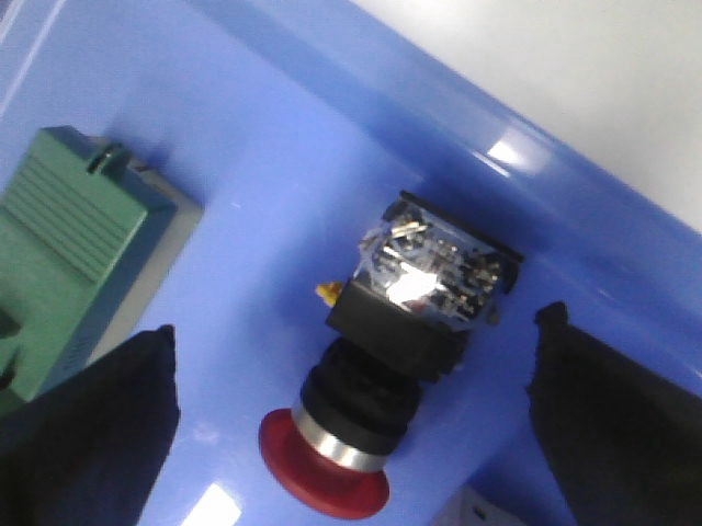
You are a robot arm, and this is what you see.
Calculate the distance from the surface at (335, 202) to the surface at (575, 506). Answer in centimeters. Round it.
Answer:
about 10 centimeters
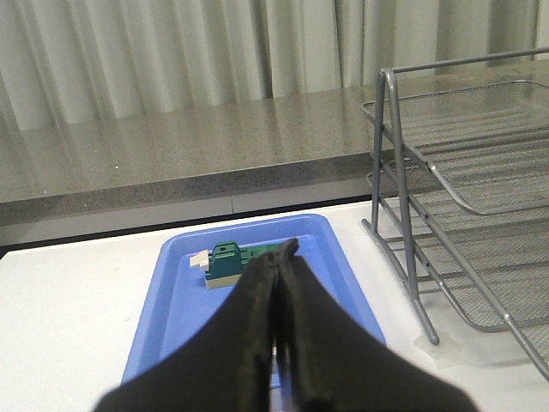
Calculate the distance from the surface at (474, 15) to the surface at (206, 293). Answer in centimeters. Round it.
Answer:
about 111 centimeters
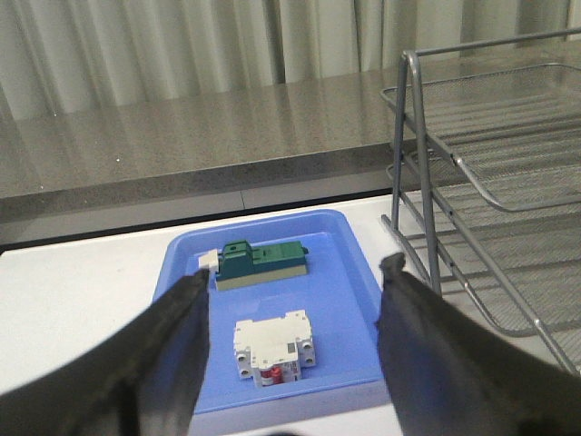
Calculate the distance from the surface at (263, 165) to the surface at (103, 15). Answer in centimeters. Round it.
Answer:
about 71 centimeters
